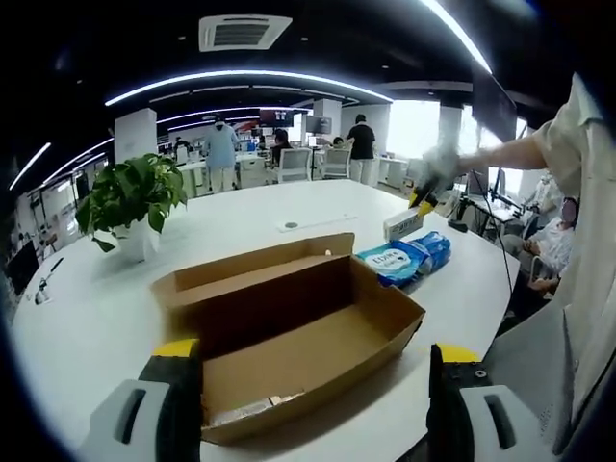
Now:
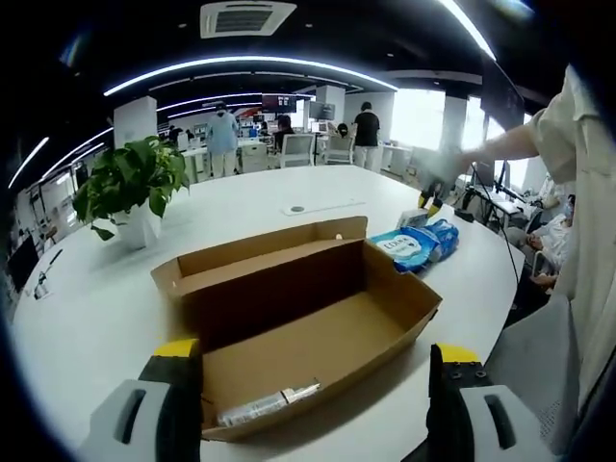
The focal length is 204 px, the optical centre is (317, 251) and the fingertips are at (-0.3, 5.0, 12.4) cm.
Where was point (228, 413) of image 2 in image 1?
[220, 416]
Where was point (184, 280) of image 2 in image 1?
[181, 293]
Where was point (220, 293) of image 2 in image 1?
[215, 306]
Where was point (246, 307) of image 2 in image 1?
[240, 319]
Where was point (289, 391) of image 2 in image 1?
[276, 398]
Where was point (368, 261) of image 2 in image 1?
[355, 276]
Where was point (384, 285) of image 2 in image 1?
[371, 298]
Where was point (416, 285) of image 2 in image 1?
[399, 298]
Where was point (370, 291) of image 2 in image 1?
[358, 304]
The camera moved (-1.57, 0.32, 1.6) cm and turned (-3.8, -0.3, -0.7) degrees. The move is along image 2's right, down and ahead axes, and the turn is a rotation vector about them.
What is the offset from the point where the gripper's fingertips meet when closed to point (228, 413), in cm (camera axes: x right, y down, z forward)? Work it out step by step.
Match in image 1: (220, 416)
Lens distortion: too large to triangulate
Depth by eye: about 14.0 cm
Right of the camera: about -8.9 cm
Down from the camera: about 16.1 cm
From the fingertips = (right, down, depth) - fingertips = (-8.9, 16.1, 14.0) - (-0.3, 5.0, 12.4) = (-8.6, 11.1, 1.6) cm
If I closed now, would that point be between the fingertips? no
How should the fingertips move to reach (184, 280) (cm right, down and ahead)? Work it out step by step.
Match in image 1: (181, 293)
Lens distortion: too large to triangulate
Depth by eye: about 27.8 cm
Right of the camera: about -21.8 cm
Down from the camera: about 4.7 cm
From the fingertips = (right, down, depth) - fingertips = (-21.8, 4.7, 27.8) - (-0.3, 5.0, 12.4) = (-21.5, -0.3, 15.4) cm
If I closed now, would that point be between the fingertips? no
